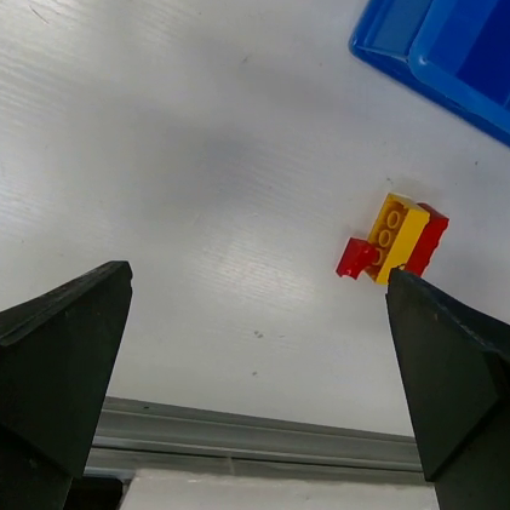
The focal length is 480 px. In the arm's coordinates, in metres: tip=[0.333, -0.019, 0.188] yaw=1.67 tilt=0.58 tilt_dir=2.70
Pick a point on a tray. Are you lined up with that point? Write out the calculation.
Tray: pixel (481, 50)
Where the gripper would land: (178, 147)
Offset right in the image ~ 0.205 m
Offset up in the image ~ 0.058 m
Image right, in the arm's axes = (cos(yaw), sin(yaw)) = (cos(1.67), sin(1.67)) = (-0.099, 0.995)
Image up, in the arm's axes = (-sin(yaw), cos(yaw)) = (-0.995, -0.099)
Move = offset right * image right + offset up * image up = 0.205 * (-0.099, 0.995) + 0.058 * (-0.995, -0.099) = (-0.078, 0.198) m
Target = tip + move = (0.333, -0.019) + (-0.078, 0.198) = (0.255, 0.179) m
Length of the move = sqrt((-0.078)**2 + 0.198**2) = 0.213 m
Lined up (within 0.02 m)? 0.213 >= 0.02, so no
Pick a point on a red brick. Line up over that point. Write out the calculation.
Red brick: pixel (430, 240)
Where the gripper would land: (178, 147)
Offset right in the image ~ 0.179 m
Offset up in the image ~ -0.077 m
Image right, in the arm's axes = (cos(yaw), sin(yaw)) = (cos(1.67), sin(1.67)) = (-0.099, 0.995)
Image up, in the arm's axes = (-sin(yaw), cos(yaw)) = (-0.995, -0.099)
Move = offset right * image right + offset up * image up = 0.179 * (-0.099, 0.995) + (-0.077) * (-0.995, -0.099) = (0.059, 0.186) m
Target = tip + move = (0.333, -0.019) + (0.059, 0.186) = (0.392, 0.167) m
Length of the move = sqrt(0.059**2 + 0.186**2) = 0.195 m
Lined up before the move (within 0.02 m)? 0.195 >= 0.02, so no
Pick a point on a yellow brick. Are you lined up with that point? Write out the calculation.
Yellow brick: pixel (395, 233)
Where the gripper would land: (178, 147)
Offset right in the image ~ 0.151 m
Offset up in the image ~ -0.069 m
Image right, in the arm's axes = (cos(yaw), sin(yaw)) = (cos(1.67), sin(1.67)) = (-0.099, 0.995)
Image up, in the arm's axes = (-sin(yaw), cos(yaw)) = (-0.995, -0.099)
Move = offset right * image right + offset up * image up = 0.151 * (-0.099, 0.995) + (-0.069) * (-0.995, -0.099) = (0.054, 0.157) m
Target = tip + move = (0.333, -0.019) + (0.054, 0.157) = (0.387, 0.138) m
Length of the move = sqrt(0.054**2 + 0.157**2) = 0.166 m
Lined up (within 0.02 m)? 0.166 >= 0.02, so no
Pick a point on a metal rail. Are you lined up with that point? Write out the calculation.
Metal rail: pixel (252, 437)
Where the gripper would land: (178, 147)
Offset right in the image ~ 0.049 m
Offset up in the image ~ -0.280 m
Image right, in the arm's axes = (cos(yaw), sin(yaw)) = (cos(1.67), sin(1.67)) = (-0.099, 0.995)
Image up, in the arm's axes = (-sin(yaw), cos(yaw)) = (-0.995, -0.099)
Move = offset right * image right + offset up * image up = 0.049 * (-0.099, 0.995) + (-0.280) * (-0.995, -0.099) = (0.274, 0.076) m
Target = tip + move = (0.333, -0.019) + (0.274, 0.076) = (0.607, 0.057) m
Length of the move = sqrt(0.274**2 + 0.076**2) = 0.284 m
Lined up (within 0.02 m)? 0.284 >= 0.02, so no
